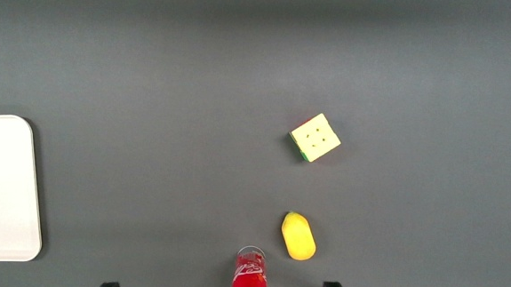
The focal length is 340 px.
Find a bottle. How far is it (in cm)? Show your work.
Position in the image: (250, 282)
Endpoints: (232, 285), (266, 285)
Size in pixels = 266 - 232 = 34 px
Physical size ~ 5.0 cm
Depth = focal length * physical size / size in pixels = 340 * 5.0 / 34 = 50.0 cm
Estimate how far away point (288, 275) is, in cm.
61.8
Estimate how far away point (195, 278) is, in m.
0.626
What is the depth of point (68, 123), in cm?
60.2
